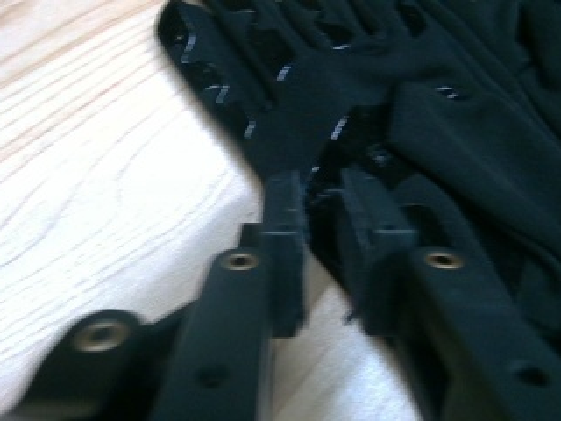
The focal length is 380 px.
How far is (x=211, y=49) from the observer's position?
0.391 ft

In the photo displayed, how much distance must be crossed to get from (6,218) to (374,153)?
0.10m

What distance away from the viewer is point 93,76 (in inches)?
4.83

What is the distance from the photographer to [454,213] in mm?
106

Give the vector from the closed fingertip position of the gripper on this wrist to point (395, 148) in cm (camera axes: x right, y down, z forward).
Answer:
(2.1, -2.1, 0.1)

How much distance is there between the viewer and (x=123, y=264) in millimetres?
102

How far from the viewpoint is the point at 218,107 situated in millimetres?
116

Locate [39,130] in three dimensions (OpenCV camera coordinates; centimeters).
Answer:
(-7.0, -2.3, 11.3)

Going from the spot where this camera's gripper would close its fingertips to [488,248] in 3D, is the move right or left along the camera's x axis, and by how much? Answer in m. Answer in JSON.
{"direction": "right", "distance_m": 0.045}

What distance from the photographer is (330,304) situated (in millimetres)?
106

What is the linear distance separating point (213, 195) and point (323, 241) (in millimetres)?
37

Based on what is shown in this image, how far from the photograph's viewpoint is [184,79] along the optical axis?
0.13m

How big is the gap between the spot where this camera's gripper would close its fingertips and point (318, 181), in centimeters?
1.3

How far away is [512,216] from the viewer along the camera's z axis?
10.5 cm

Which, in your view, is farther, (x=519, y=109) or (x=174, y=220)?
(x=519, y=109)

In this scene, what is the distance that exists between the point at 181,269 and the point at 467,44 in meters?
0.13

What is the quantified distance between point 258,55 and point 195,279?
0.07 metres

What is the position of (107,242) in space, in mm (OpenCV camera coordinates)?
(-46, 9, 104)

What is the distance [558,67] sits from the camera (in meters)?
0.14

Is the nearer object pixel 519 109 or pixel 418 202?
pixel 418 202

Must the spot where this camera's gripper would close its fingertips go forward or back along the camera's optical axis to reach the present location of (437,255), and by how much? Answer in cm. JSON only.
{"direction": "back", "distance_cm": 3.8}

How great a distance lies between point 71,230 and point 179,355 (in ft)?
0.22

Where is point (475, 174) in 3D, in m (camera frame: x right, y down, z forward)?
(0.058, -0.011, 0.110)

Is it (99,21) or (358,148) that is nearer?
(358,148)

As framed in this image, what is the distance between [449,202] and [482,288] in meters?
0.05
